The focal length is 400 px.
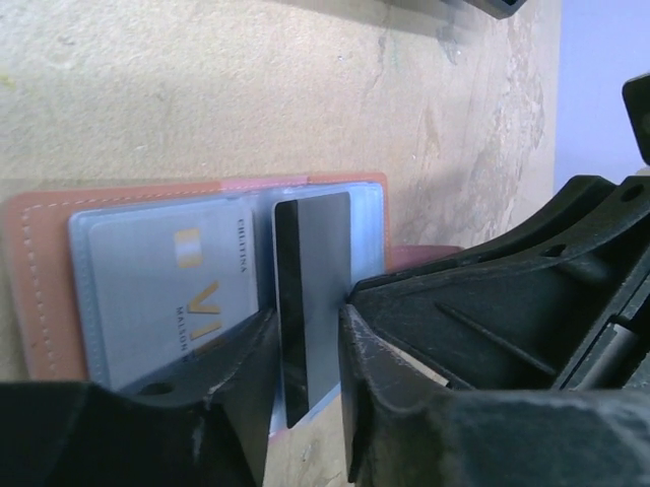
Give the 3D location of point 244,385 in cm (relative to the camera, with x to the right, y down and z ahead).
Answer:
(-1.7, 2.8, 8.0)

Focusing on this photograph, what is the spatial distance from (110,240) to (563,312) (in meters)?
0.150

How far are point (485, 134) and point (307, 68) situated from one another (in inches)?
8.48

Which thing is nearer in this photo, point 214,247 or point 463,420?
point 463,420

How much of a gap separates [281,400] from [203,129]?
4.01 inches

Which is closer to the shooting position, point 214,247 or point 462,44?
point 214,247

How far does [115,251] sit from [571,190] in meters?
0.180

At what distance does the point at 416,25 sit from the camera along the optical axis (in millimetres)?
220

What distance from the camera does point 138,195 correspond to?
0.345 ft

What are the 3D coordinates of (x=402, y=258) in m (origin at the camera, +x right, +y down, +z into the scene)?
(0.041, 0.006, 0.222)

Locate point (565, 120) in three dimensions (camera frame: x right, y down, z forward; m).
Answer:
(0.321, -0.173, 0.533)

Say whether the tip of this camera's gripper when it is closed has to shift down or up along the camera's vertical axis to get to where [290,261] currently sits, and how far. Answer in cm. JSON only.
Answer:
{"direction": "up", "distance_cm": 2.0}

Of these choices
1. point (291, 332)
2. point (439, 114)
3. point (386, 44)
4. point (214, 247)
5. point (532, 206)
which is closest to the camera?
point (214, 247)

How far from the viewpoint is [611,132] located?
0.506m

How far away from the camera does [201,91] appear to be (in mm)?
122

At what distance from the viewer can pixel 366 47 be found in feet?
0.608

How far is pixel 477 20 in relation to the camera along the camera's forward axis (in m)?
0.287

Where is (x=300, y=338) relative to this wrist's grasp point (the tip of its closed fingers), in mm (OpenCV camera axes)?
(-3, 10, 4)

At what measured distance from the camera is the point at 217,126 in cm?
12.8

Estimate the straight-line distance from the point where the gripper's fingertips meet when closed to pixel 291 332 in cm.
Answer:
1.0

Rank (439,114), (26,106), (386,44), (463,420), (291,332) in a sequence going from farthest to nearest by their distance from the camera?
(439,114) → (386,44) → (291,332) → (26,106) → (463,420)

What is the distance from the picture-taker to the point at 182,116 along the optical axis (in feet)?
0.387

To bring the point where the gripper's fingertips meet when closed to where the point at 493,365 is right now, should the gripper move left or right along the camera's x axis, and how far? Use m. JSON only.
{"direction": "right", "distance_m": 0.071}

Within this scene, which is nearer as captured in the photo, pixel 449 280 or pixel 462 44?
pixel 449 280

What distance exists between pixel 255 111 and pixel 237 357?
88 mm

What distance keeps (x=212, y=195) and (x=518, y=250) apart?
126mm

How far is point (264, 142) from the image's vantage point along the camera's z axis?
14.3 centimetres
